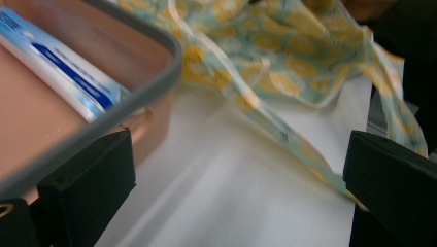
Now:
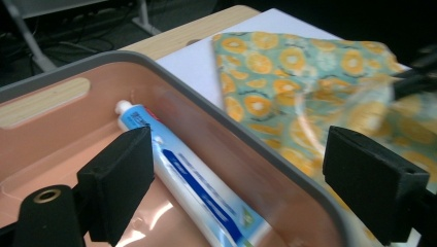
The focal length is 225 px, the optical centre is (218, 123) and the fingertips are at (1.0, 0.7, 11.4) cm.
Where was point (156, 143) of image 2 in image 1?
[24, 37]
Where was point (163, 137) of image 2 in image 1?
[35, 34]
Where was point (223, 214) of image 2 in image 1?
[96, 92]
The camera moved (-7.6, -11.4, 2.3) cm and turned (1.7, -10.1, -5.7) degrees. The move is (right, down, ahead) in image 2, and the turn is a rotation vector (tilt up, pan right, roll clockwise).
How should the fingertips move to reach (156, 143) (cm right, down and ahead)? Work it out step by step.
Match in image 1: (24, 37)
Lens distortion: small
With the camera's turn undone = (24, 37) rotated by (-1.7, 10.1, 5.7) degrees = (94, 39)
Parallax in y = 39 - 143 = -104 px
Pixels from centre = 39 - 123 = -84 px
Depth = (focal length * move down - pixels from centre * move ahead) / parallax = (225 * (-11.4) - (-84) * 2.3) / (-104) = (-2565 - (-193.2)) / (-104) = -2371.8 / (-104) = 22.8 cm
Right of the camera = (x - centre x) * depth / focal length = (156 - 218) * 22.8 / 225 = -6.3 cm
Down from the camera = (y - centre y) * depth / focal length = (143 - 123) * 22.8 / 225 = 2.0 cm
From the fingertips = (right, down, depth) - fingertips = (-6.3, 2.0, 22.8) - (1.0, 0.7, 11.4) = (-7.3, 1.3, 11.4) cm
Between the fingers? no
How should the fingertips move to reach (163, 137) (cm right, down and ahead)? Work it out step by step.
Match in image 1: (35, 34)
Lens distortion: small
With the camera's turn undone = (35, 34) rotated by (-1.7, 10.1, 5.7) degrees = (103, 37)
Parallax in y = 37 - 137 = -100 px
Pixels from centre = 37 - 123 = -86 px
Depth = (focal length * move down - pixels from centre * move ahead) / parallax = (225 * (-11.4) - (-86) * 2.3) / (-100) = (-2565 - (-197.8)) / (-100) = -2367.2 / (-100) = 23.7 cm
Right of the camera = (x - centre x) * depth / focal length = (163 - 218) * 23.7 / 225 = -5.8 cm
Down from the camera = (y - centre y) * depth / focal length = (137 - 123) * 23.7 / 225 = 1.5 cm
From the fingertips = (right, down, depth) - fingertips = (-5.8, 1.5, 23.7) - (1.0, 0.7, 11.4) = (-6.8, 0.8, 12.3) cm
Between the fingers? no
